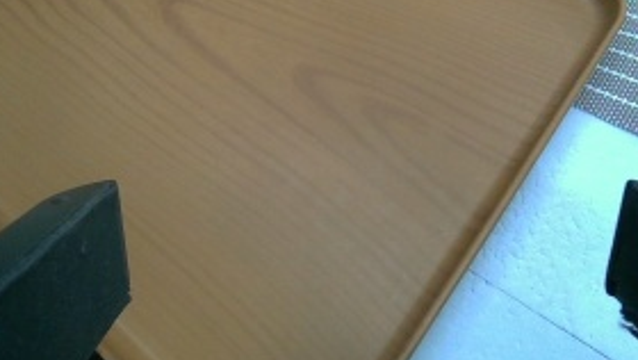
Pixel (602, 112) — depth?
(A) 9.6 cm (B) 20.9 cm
(B) 20.9 cm
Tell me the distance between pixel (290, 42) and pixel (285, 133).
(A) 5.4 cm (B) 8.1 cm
(A) 5.4 cm
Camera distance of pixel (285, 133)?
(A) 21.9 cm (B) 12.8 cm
(A) 21.9 cm
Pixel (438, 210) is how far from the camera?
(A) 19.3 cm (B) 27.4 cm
(A) 19.3 cm
